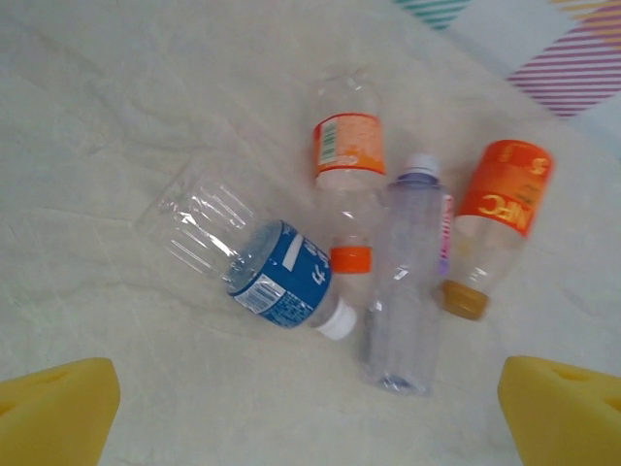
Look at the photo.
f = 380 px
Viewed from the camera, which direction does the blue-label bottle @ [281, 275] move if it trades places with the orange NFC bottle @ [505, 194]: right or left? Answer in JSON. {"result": "right"}
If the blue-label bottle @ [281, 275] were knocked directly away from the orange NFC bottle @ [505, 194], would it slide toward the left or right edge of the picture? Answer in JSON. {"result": "left"}
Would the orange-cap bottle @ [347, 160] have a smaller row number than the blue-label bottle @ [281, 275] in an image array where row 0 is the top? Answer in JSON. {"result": "yes"}
